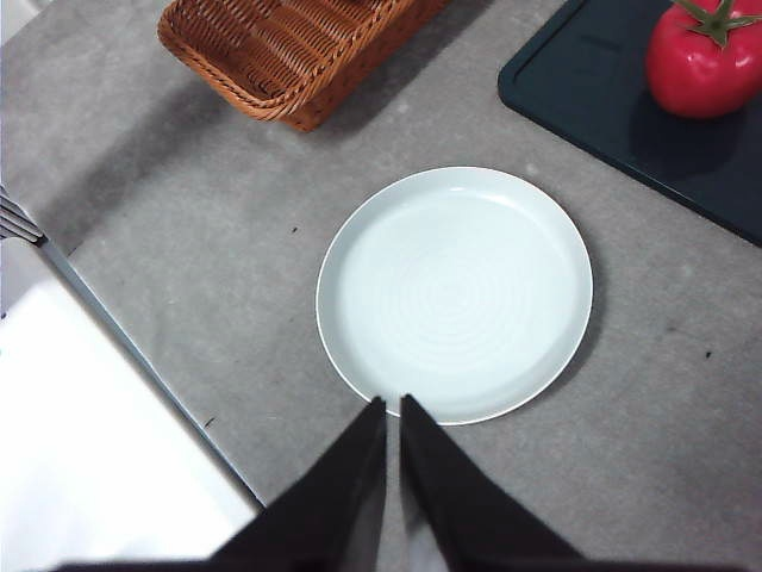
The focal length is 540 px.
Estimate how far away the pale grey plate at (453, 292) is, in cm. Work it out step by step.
Actual span ≈ 18.5 cm
Opposite edges: (327, 251), (584, 335)
Span in pixels = sqrt((584 - 327)^2 + (335 - 251)^2) = 270 px
Distance = focal length * actual span / span in pixels = 540 * 18.5 / 270 = 37.0 cm
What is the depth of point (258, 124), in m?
0.481
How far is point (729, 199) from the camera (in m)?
0.345
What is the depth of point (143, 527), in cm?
36.8
